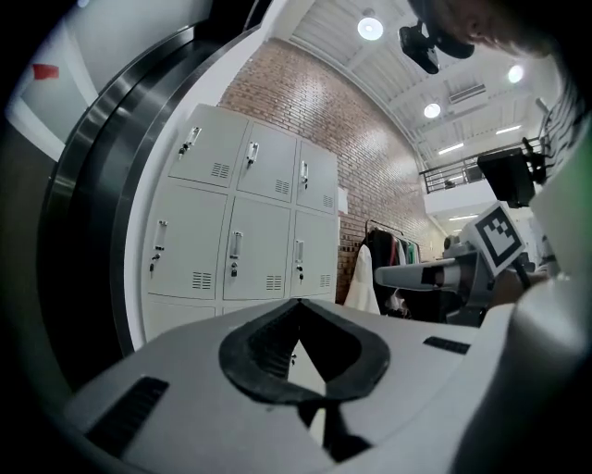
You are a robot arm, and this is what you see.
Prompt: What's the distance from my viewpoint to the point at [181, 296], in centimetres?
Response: 39.8 cm.

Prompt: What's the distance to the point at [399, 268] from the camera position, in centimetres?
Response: 14.0 cm.

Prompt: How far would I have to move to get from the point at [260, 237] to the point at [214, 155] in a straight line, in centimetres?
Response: 41.4 cm.

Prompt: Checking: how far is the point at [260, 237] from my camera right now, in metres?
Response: 0.573 m.

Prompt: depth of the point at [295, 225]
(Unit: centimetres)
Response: 66.3 cm.

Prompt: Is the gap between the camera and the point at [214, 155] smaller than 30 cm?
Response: No.

